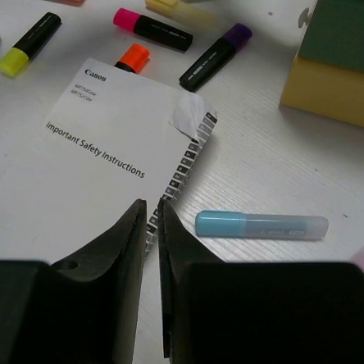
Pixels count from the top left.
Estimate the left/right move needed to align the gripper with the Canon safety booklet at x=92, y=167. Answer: My estimate is 0.070 m left.
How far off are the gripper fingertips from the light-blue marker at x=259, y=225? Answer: That's about 0.170 m.
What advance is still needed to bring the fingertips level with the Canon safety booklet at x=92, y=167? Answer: Approx. 0.129 m.
